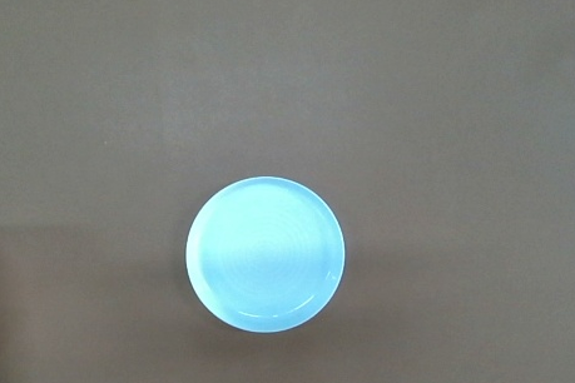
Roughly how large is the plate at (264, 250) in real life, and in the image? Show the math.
True span ≈ 18.6 cm
Opposite edges: (186, 254), (343, 254)
Apparent span = 343 − 186 = 157 px
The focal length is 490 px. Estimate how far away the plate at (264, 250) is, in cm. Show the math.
Distance = focal length × true span ÷ apparent span = 490 × 18.6 ÷ 157 = 58.1 cm
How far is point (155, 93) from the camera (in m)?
0.552
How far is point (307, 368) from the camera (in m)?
0.609
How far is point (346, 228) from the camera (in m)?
0.578
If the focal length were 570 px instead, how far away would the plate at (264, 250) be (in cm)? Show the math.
Distance = focal length × true span ÷ apparent span = 570 × 18.6 ÷ 157 = 67.5 cm
